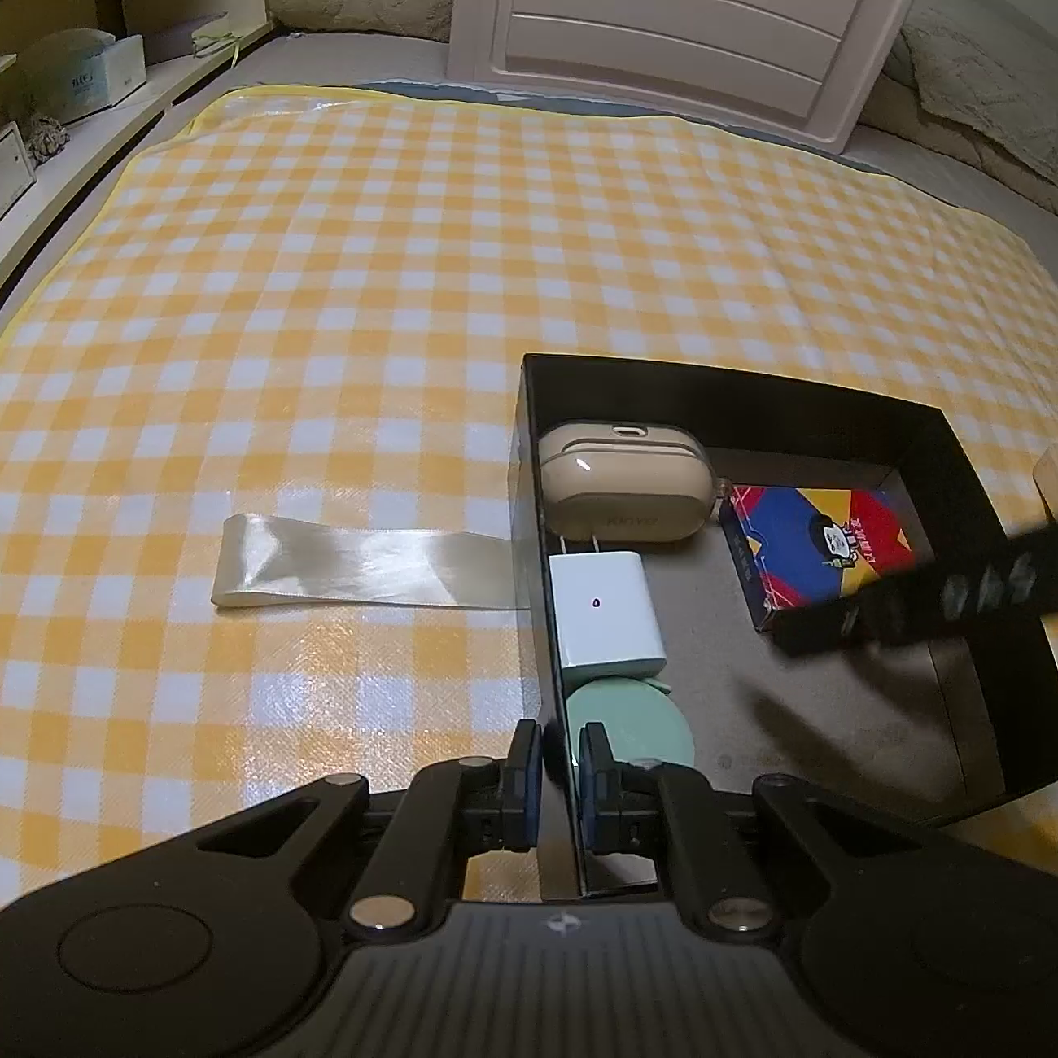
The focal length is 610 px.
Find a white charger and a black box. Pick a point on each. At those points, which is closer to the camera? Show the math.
White charger: pixel (605, 622), depth ≈ 20.4 cm
Black box: pixel (759, 427), depth ≈ 24.9 cm
Compare the depths: 20.4 < 24.9
Closer to the camera: white charger
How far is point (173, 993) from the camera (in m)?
0.040
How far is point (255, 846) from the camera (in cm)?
7.5
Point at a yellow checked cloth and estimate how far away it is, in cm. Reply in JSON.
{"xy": [294, 317], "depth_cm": 27.5}
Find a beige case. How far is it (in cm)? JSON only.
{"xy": [610, 479], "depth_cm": 21.8}
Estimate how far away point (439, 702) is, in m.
0.208
